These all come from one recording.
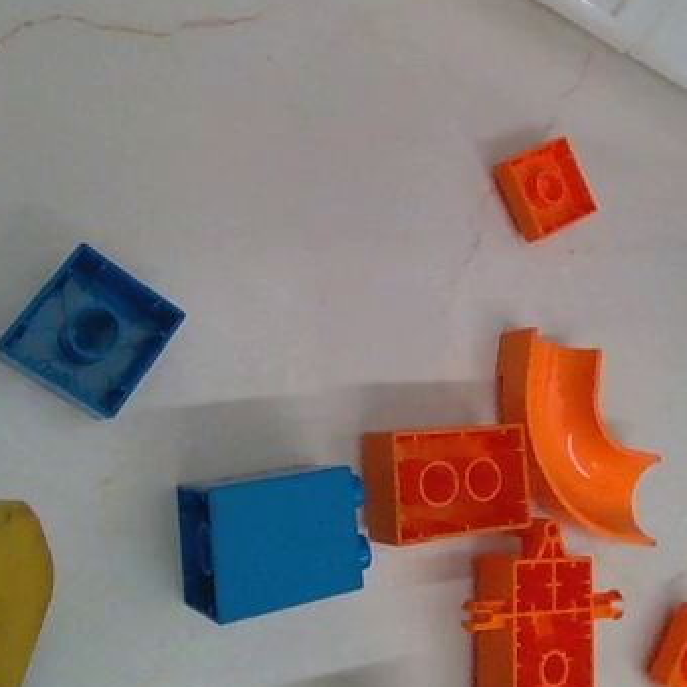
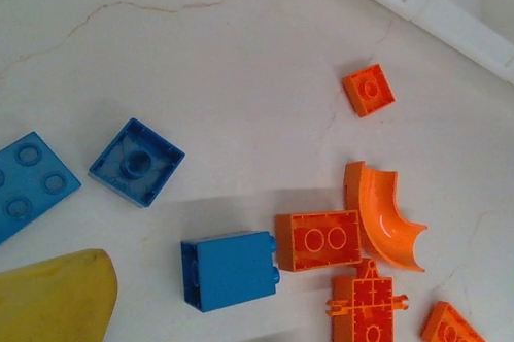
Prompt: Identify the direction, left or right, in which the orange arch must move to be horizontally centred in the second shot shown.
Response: left

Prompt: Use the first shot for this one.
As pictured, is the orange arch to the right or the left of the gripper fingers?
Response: right

